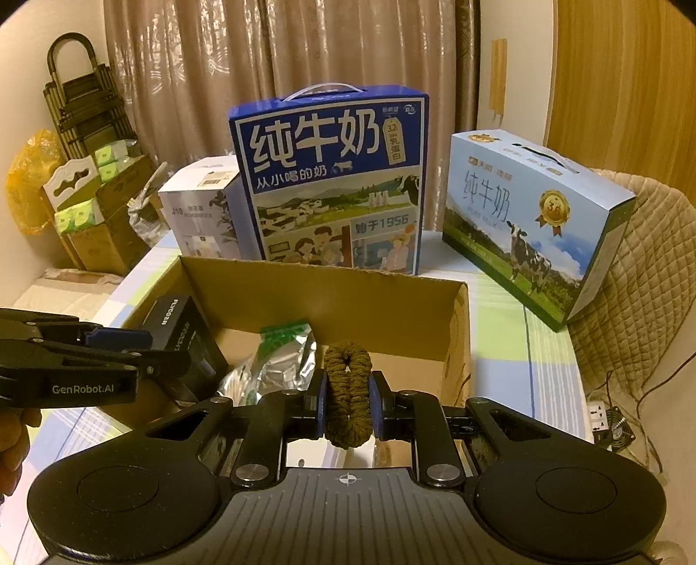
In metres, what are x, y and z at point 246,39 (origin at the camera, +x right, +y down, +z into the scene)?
(-0.441, -1.137, 1.025)

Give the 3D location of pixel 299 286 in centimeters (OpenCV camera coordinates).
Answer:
(-5.3, -1.5, 35.1)

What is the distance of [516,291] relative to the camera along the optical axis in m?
0.450

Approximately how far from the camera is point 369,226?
41.8 centimetres

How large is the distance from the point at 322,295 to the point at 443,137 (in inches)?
42.85

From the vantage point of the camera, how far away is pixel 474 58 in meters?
0.906

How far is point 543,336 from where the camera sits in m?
0.399

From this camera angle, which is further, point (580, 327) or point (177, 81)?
point (177, 81)

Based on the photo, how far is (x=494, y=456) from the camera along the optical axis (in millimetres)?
62

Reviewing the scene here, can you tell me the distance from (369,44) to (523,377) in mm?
1310

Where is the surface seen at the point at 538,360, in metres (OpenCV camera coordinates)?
(0.253, 0.079, 0.374)

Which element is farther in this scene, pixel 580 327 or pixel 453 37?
pixel 453 37

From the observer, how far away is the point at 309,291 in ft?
1.159

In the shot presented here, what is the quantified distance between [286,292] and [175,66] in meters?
1.569

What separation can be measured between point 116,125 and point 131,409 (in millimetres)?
1940

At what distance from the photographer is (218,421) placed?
7.5 cm

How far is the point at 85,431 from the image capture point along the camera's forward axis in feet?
1.037

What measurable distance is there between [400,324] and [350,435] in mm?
245

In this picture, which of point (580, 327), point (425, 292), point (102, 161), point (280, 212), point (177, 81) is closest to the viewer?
point (425, 292)

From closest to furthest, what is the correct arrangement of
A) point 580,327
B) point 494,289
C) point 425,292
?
point 425,292 → point 494,289 → point 580,327

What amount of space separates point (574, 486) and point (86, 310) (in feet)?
4.370

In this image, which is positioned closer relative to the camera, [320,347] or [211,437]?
[211,437]

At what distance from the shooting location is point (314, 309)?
0.372 metres
